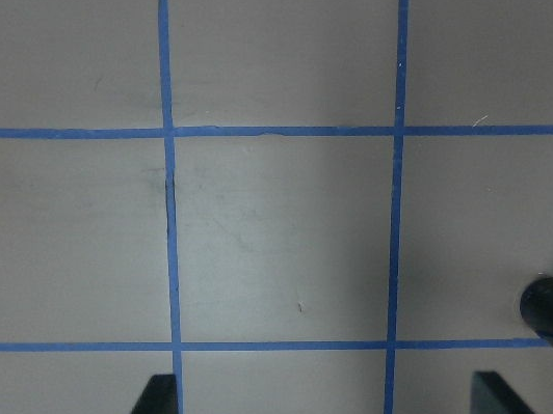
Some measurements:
Estimate how far from the lens pixel (369, 117) is. Answer in a sentence.
It's about 19.7 inches away.
Could you estimate how far pixel (496, 18) is from the camera? Tell me briefly.
19.1 inches.
What is the distance between the camera and pixel (38, 324)? Tell me briefly.
21.1 inches or so.
Tell me the distance from the viewpoint to pixel (469, 3). Tell me briefly.
Estimated at 19.0 inches.
What is the depth value of pixel (409, 104)? Answer in a sentence.
Its depth is about 19.6 inches.
Kindly provide the distance between pixel (496, 18) and pixel (38, 324). Answer in a sentence.
I'd say 23.1 inches.
